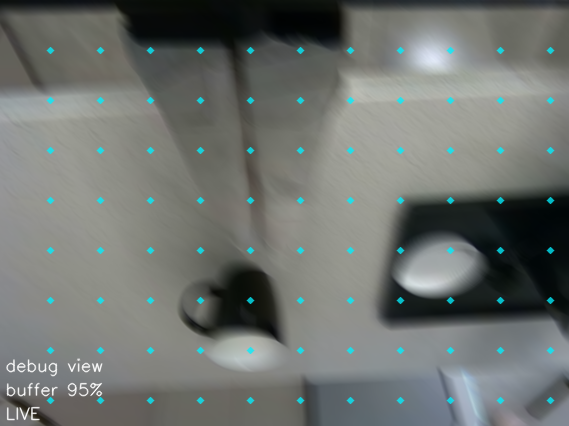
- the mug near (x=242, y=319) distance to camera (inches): 17
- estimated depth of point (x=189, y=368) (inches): 27
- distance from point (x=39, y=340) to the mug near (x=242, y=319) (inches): 15
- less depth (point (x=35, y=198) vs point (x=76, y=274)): point (x=35, y=198)
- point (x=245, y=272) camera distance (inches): 19
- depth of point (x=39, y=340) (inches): 24
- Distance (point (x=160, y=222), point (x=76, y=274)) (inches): 6
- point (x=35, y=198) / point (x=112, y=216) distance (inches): 3
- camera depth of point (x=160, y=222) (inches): 17
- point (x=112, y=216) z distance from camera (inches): 17
